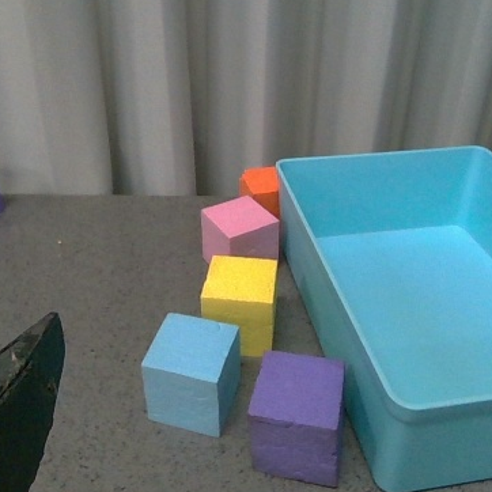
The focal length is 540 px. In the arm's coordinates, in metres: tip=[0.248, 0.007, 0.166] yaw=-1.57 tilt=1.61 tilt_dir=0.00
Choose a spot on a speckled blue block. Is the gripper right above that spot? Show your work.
Speckled blue block: at (192, 363)
Going straight down, the gripper lands: below the picture
Error right in the picture ≈ -0.041 m
Error up in the picture ≈ 0.209 m
Picture right, in the arm's axes = (cos(yaw), sin(yaw)) = (cos(-1.57), sin(-1.57)) = (0.001, -1.000)
Picture up, in the arm's axes = (-sin(yaw), cos(yaw)) = (1.000, 0.001)
Move = error right * picture right + error up * picture up = -0.041 * (0.001, -1.000) + 0.209 * (1.000, 0.001) = (0.209, 0.041) m
Goal = tip + move = (0.248, 0.007) + (0.209, 0.041) = (0.457, 0.048) m
Distance to move = sqrt(0.209^2 + 0.041^2) = 0.213 m
Lined up (within 0.02 m)? 0.213 >= 0.02, so no
